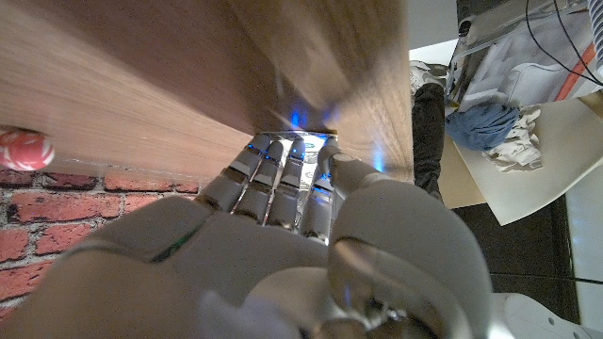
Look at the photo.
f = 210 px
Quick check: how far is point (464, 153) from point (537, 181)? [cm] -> around 38.7 cm
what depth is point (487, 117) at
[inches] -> around 42.8 in
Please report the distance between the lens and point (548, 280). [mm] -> around 1322 mm
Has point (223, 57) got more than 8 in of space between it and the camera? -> no
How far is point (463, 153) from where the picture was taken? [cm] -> around 145.3 cm
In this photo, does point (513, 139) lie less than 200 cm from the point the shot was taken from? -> yes
